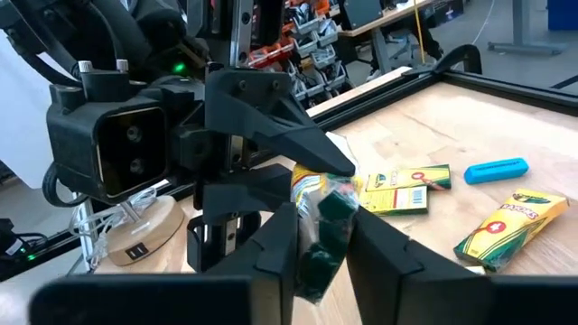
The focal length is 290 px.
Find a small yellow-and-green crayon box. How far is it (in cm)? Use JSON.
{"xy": [430, 176], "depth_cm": 34.6}
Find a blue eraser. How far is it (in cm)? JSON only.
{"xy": [502, 170], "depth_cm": 30.9}
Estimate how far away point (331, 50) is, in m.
2.048
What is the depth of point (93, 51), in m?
0.176
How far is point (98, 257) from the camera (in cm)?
49.0
